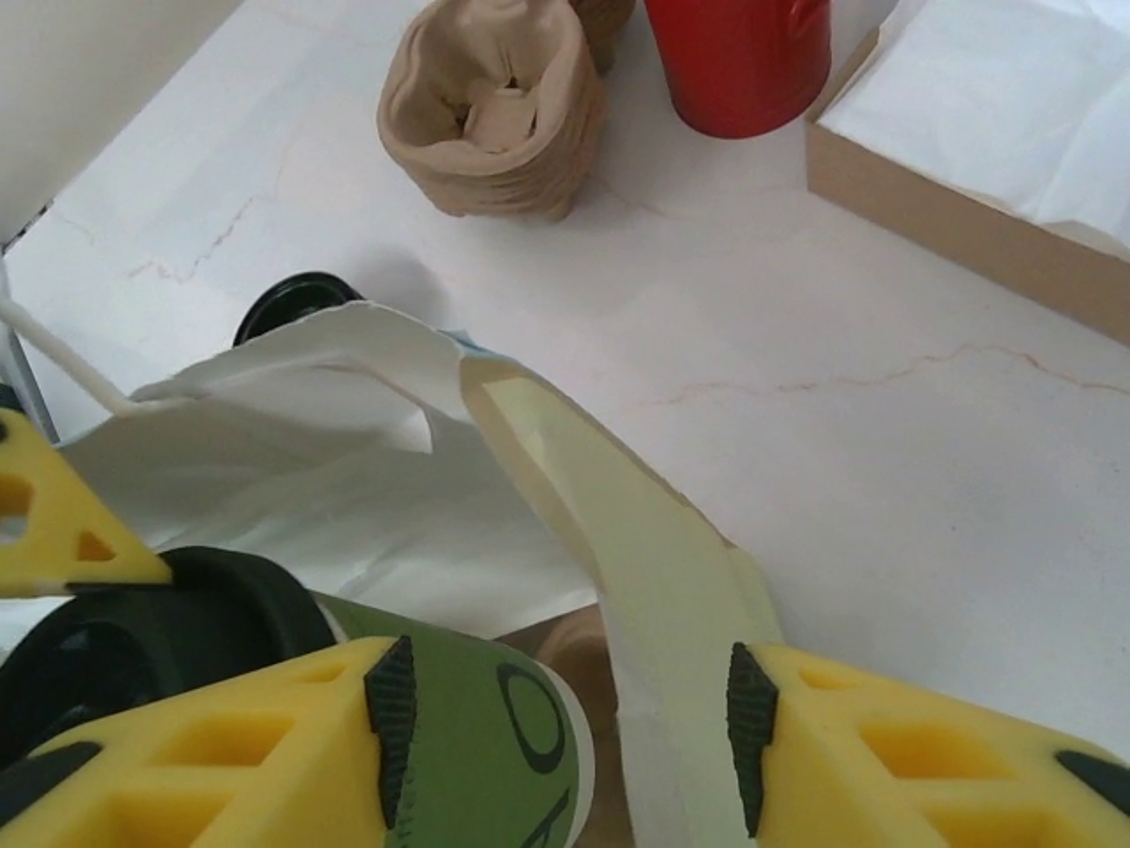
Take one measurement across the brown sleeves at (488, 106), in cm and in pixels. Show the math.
True span: about 11.8 cm
Opposite edges: (380, 101), (604, 113)
Apparent span = sqrt((604 - 380)^2 + (113 - 101)^2) = 224 px
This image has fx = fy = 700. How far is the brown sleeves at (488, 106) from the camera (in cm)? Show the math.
Distance from the camera = focal length * true span / apparent span = 700 * 11.8 / 224 = 36.9 cm
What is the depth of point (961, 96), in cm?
30.5
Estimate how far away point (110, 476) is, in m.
0.146
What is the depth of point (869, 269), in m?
0.346
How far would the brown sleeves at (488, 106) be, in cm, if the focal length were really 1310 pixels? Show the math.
Distance from the camera = focal length * true span / apparent span = 1310 * 11.8 / 224 = 69.0 cm
